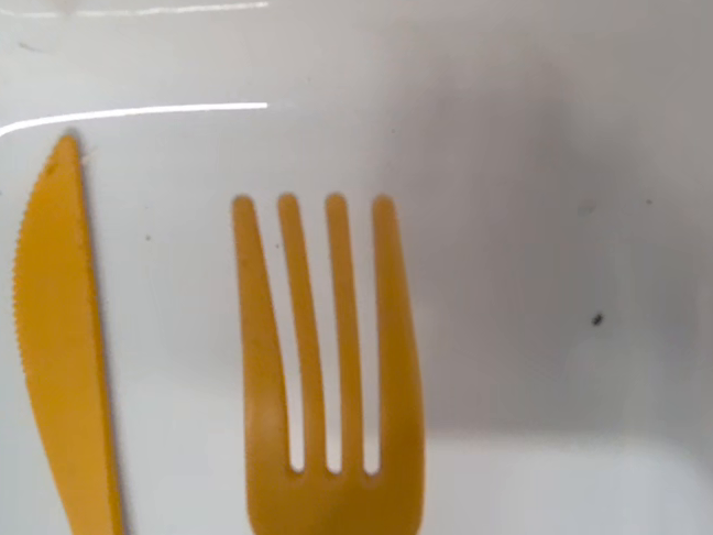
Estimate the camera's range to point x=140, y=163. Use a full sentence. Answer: From the viewpoint of this photo, point x=140, y=163 is 11.3cm away.
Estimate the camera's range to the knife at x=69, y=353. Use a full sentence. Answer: From the viewpoint of this photo, the knife at x=69, y=353 is 11.6cm away.
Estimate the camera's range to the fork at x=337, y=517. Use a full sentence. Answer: From the viewpoint of this photo, the fork at x=337, y=517 is 9.9cm away.
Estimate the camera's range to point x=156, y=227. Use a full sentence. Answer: From the viewpoint of this photo, point x=156, y=227 is 11.4cm away.
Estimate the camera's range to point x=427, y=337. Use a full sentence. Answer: From the viewpoint of this photo, point x=427, y=337 is 11.7cm away.
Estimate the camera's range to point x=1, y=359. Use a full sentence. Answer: From the viewpoint of this photo, point x=1, y=359 is 11.8cm away.
